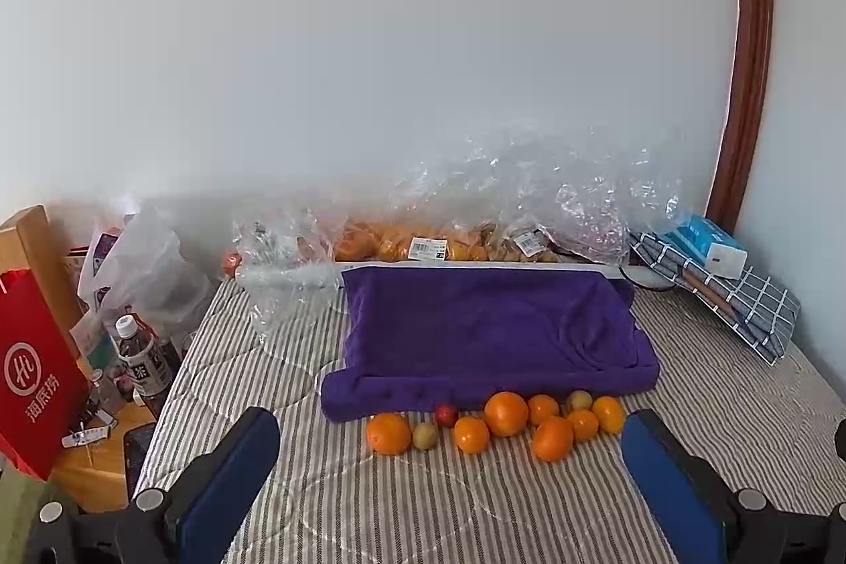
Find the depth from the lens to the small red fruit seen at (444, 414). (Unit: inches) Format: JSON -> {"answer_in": 14.8}
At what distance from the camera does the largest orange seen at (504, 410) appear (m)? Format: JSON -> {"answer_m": 0.362}
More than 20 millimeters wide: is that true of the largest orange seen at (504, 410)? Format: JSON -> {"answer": true}
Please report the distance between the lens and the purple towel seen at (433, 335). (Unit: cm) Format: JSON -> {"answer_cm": 48.6}
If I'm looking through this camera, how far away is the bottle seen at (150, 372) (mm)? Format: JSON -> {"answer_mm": 439}
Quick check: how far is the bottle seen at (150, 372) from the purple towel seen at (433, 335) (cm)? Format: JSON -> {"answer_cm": 39.1}
